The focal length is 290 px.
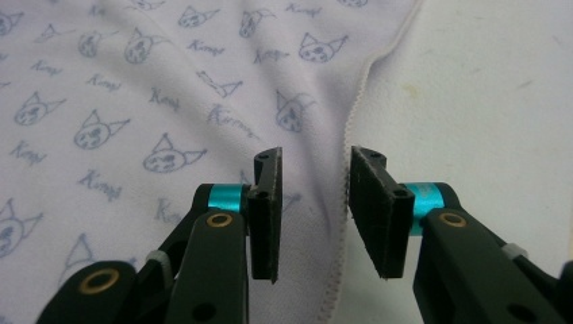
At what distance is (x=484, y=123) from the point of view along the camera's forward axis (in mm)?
138

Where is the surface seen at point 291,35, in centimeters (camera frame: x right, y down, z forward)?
(0.4, -7.6, 17.5)

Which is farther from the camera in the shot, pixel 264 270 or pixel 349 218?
pixel 349 218

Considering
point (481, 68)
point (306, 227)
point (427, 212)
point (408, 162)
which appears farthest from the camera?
point (481, 68)

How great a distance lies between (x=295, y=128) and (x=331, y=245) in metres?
0.058

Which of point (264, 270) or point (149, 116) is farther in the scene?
point (149, 116)

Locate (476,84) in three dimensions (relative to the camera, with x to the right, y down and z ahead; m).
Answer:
(0.099, -0.041, 0.151)

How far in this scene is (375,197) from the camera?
79 mm

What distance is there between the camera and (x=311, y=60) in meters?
0.164

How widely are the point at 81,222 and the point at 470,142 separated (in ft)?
0.566

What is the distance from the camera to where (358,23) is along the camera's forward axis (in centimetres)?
18.0

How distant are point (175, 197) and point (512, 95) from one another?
168 mm

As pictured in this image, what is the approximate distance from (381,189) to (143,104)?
14.1cm

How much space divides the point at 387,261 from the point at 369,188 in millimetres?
20

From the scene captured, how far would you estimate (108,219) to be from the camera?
11.9 centimetres

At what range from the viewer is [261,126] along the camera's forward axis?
0.461 ft

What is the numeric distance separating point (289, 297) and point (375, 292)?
2.8 centimetres

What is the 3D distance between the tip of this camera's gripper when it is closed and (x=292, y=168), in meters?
0.012

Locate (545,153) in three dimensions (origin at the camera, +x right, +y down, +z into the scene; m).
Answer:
(0.113, -0.004, 0.127)

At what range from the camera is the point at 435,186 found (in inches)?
3.16

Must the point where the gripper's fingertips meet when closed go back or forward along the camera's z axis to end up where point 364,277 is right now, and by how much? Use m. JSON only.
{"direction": "back", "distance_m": 0.022}

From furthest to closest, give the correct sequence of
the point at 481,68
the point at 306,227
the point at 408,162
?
the point at 481,68 → the point at 408,162 → the point at 306,227

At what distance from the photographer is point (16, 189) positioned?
0.138 metres

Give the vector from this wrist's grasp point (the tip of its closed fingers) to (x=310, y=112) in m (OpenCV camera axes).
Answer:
(0.002, -0.031, 0.021)

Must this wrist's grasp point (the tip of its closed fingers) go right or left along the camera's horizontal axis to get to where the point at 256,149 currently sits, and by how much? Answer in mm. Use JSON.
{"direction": "left", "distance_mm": 22}

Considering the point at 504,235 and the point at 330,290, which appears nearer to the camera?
the point at 330,290

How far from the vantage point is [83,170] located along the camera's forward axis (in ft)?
0.458
